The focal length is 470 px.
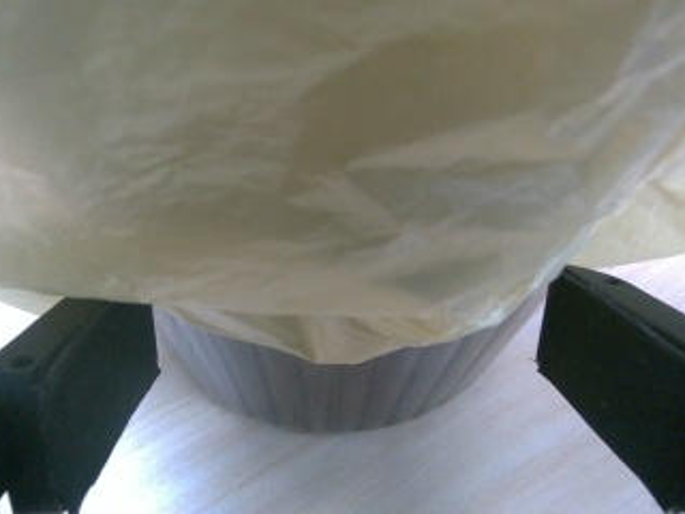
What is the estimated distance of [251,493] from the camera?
0.163 metres

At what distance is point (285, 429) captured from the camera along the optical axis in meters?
0.175

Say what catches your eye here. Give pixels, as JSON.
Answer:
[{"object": "ribbed wall", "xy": [330, 380]}]

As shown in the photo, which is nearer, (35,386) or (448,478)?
(35,386)

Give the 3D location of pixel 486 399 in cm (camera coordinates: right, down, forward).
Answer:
(5.7, 5.7, 19.1)

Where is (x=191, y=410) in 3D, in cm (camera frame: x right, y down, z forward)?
(-6.0, 6.1, 18.0)

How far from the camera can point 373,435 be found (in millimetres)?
179

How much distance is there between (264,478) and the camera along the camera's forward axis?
16.7 cm

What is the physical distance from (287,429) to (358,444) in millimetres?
27

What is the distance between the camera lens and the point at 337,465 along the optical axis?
0.171 m

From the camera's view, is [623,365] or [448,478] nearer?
[623,365]

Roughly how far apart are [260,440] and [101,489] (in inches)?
2.33

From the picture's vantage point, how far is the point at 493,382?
196mm

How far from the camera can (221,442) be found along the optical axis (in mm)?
174

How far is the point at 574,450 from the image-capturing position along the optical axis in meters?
0.181

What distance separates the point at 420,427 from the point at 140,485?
107 mm

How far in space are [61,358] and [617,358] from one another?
87mm
